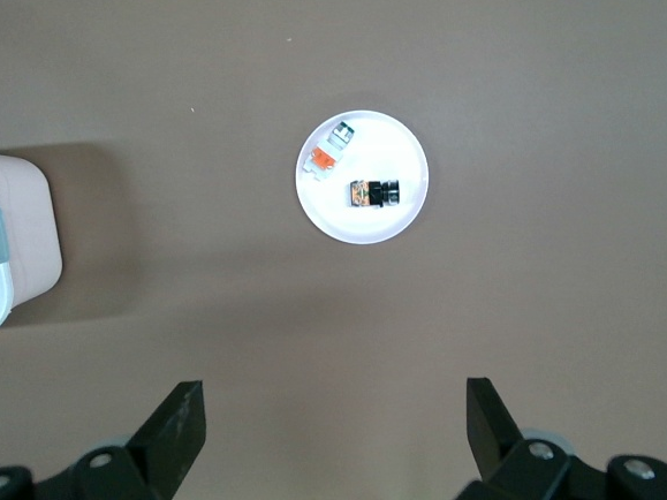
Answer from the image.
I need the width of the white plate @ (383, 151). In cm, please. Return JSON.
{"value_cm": 18.2}
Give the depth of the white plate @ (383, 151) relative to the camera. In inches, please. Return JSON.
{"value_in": 24.7}
